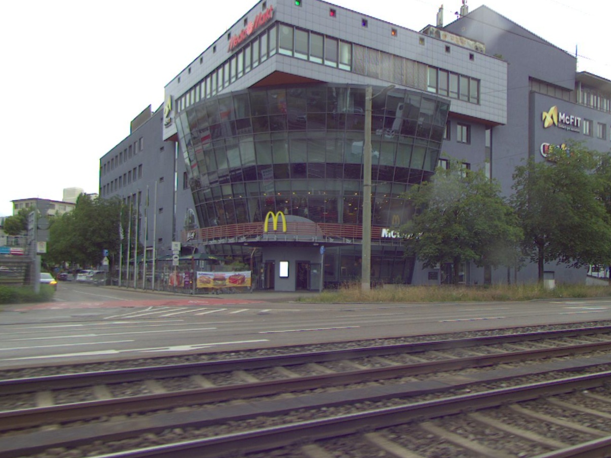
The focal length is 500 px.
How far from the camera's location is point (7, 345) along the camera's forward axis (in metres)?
9.39

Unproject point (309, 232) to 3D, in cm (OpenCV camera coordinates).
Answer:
(29, 28, 3909)

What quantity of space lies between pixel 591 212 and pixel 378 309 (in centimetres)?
2278

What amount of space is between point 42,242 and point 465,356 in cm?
2571

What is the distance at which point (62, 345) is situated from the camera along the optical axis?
902 cm

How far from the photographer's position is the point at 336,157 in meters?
39.9

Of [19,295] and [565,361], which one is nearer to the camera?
[565,361]

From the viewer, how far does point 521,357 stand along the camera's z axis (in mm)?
7837

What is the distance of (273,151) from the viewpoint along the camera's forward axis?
40.9 m

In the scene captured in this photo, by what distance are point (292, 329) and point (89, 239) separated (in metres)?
45.8

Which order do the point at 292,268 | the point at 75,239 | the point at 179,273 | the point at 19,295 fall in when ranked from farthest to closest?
1. the point at 75,239
2. the point at 292,268
3. the point at 179,273
4. the point at 19,295

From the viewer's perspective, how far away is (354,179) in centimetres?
4024

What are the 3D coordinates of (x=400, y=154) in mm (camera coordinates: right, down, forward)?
(7697, -5865, 41284)

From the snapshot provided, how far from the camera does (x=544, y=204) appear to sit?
3267cm

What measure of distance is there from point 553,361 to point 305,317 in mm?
8407

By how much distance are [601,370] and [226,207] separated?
1758 inches

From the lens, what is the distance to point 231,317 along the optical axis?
14.9 m

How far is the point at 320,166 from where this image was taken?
39.8m

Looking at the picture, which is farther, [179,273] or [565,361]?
[179,273]

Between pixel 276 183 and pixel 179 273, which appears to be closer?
pixel 179 273

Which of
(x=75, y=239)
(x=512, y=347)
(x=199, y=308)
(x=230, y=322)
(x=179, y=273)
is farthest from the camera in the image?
(x=75, y=239)

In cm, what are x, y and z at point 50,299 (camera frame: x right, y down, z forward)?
(-1197, 320, 2333)

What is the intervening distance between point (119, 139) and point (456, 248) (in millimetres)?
60676
